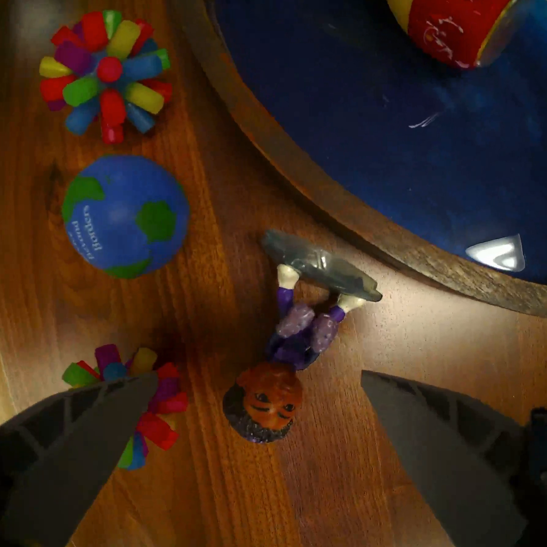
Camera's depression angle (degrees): 83 degrees
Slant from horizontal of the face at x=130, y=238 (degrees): 40 degrees
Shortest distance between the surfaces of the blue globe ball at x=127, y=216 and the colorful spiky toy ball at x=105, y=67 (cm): 2cm
